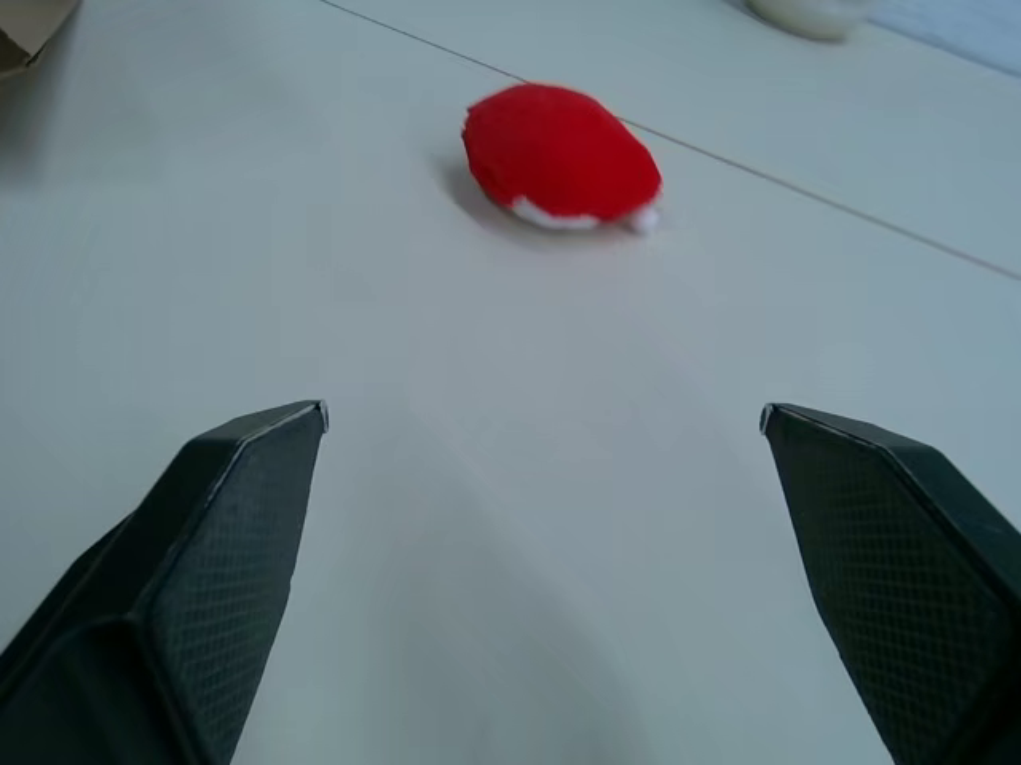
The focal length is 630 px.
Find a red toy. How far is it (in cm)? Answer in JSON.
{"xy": [559, 150], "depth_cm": 21.6}
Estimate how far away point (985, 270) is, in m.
0.291
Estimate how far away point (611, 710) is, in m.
0.124
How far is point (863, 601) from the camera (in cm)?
7.3
